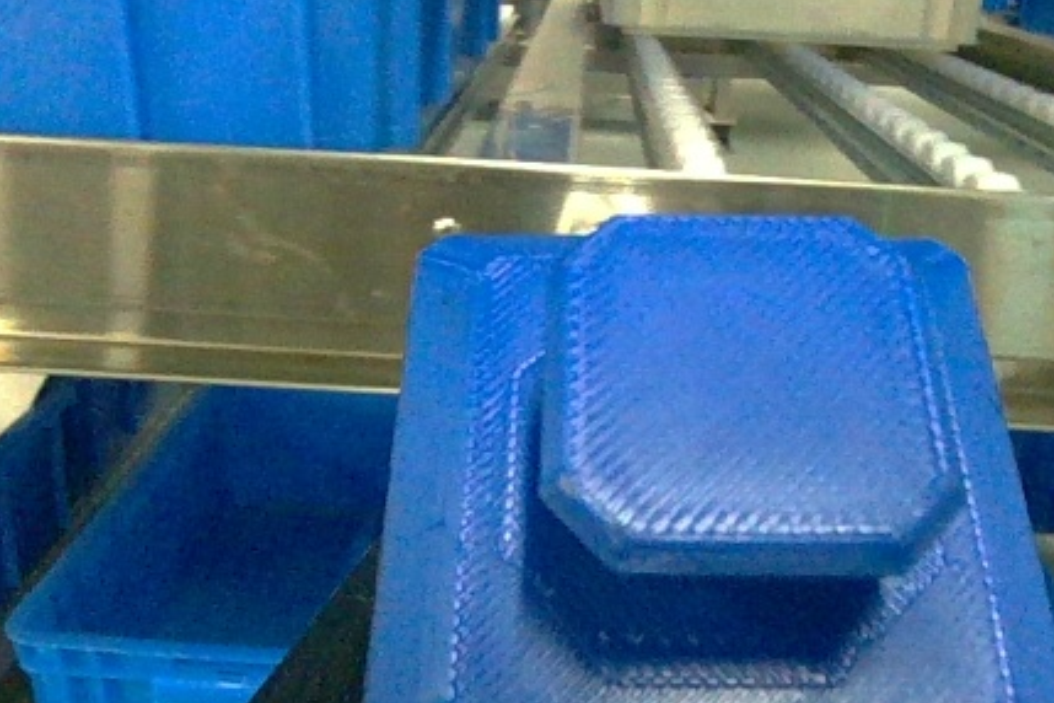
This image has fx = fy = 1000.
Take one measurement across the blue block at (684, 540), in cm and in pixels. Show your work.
Physical span ≈ 4.3 cm
Edges: (385, 539), (1031, 542)
Span in the image = √((1031 - 385)² + (542 - 539)²) = 646 px
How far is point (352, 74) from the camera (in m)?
0.37
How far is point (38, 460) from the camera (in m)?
0.97
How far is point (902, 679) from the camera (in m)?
0.06
